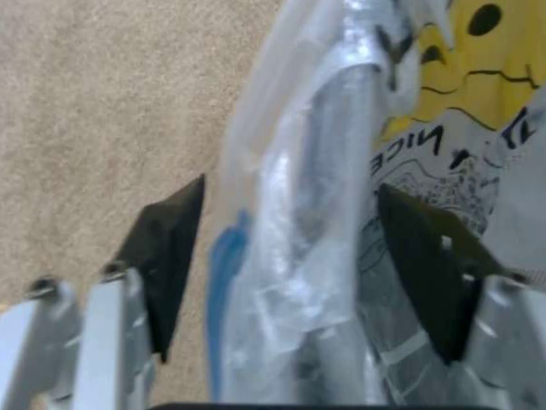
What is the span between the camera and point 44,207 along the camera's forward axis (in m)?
0.386

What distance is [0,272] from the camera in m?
0.370

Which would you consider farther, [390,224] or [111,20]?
[111,20]

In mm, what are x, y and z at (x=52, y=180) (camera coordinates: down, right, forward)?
(-23, -284, 393)

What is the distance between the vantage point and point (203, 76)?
16.21 inches

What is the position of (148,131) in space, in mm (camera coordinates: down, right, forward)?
(-71, -161, 400)

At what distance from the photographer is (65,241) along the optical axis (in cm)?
37.5

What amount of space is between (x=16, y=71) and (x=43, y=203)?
0.162 meters

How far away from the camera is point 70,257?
37.0cm

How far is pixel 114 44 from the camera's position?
0.427 meters

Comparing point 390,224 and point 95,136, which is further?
point 95,136

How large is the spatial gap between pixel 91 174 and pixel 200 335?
0.693 feet

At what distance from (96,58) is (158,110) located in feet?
0.374

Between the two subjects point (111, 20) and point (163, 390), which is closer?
point (163, 390)

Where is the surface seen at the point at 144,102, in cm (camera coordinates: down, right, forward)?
(-10.1, -17.1, 40.9)

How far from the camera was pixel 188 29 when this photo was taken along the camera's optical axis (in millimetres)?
425

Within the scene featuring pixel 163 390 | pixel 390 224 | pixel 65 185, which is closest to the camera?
pixel 390 224

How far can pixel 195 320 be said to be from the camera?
0.343 m

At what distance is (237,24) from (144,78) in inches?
5.36

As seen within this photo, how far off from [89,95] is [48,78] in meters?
0.068

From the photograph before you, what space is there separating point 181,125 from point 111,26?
16.1 cm

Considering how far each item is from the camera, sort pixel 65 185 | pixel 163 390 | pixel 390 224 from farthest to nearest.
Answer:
pixel 65 185, pixel 163 390, pixel 390 224

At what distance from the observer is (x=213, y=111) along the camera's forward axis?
1.317 ft
